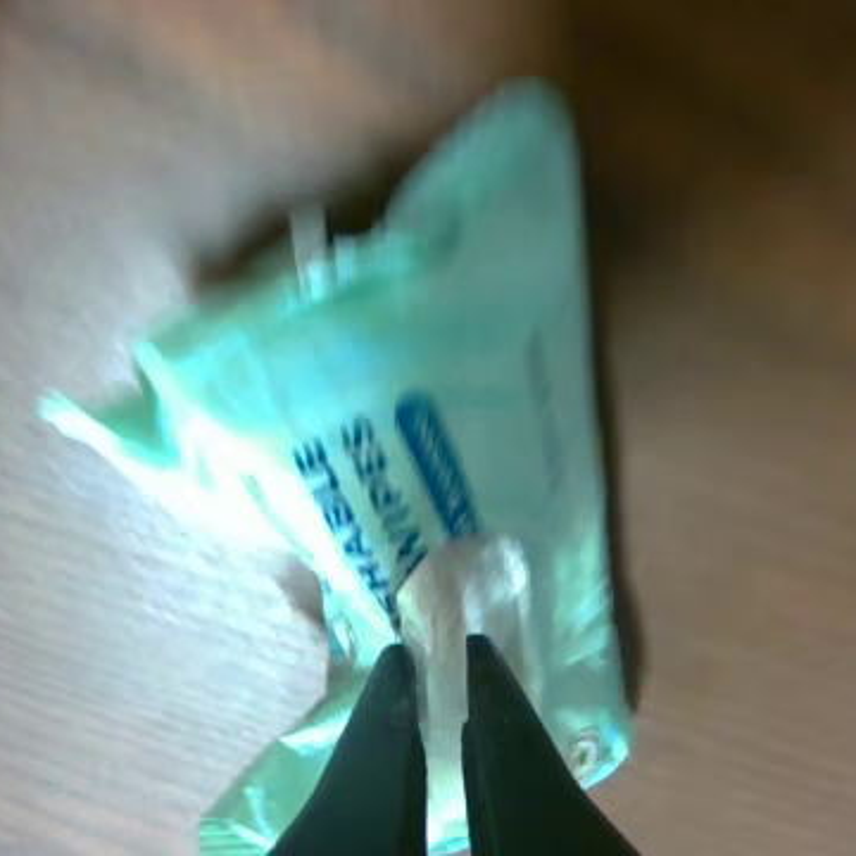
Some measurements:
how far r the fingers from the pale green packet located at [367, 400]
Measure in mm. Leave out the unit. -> 40
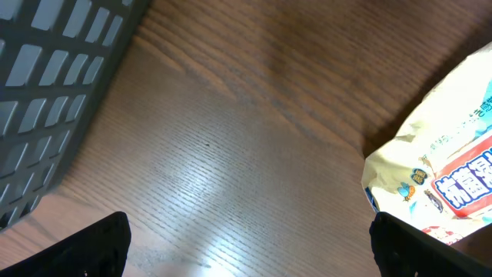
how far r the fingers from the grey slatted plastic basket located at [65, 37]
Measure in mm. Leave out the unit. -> 159
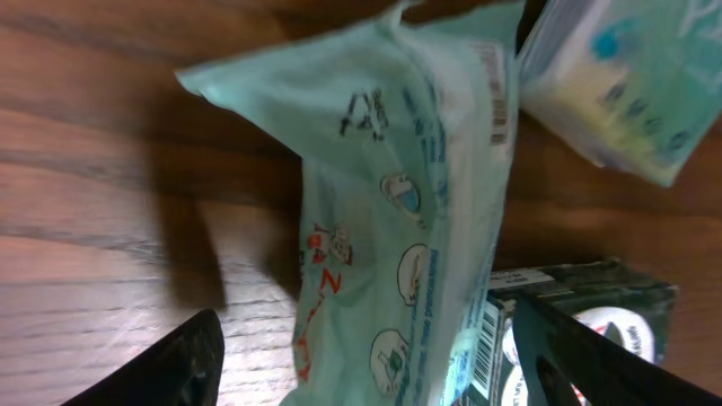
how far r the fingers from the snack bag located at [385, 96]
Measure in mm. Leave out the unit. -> 60
